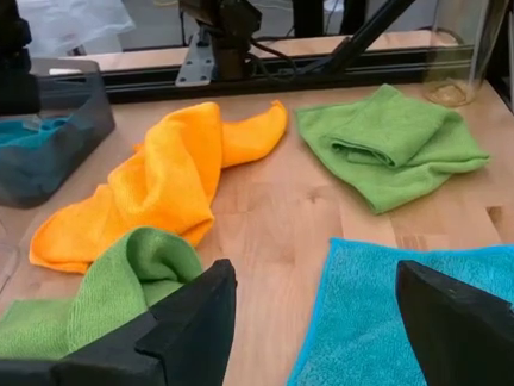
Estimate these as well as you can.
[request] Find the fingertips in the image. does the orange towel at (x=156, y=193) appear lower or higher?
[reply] Higher
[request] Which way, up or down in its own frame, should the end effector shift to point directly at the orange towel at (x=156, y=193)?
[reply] Down
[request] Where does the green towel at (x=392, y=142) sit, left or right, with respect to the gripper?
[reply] Right
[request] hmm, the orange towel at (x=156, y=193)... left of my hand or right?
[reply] Left
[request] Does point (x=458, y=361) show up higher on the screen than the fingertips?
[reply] No
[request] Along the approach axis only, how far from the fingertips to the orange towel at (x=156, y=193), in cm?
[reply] About 22.2 cm
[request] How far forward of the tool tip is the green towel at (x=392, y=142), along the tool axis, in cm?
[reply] About 31.8 cm
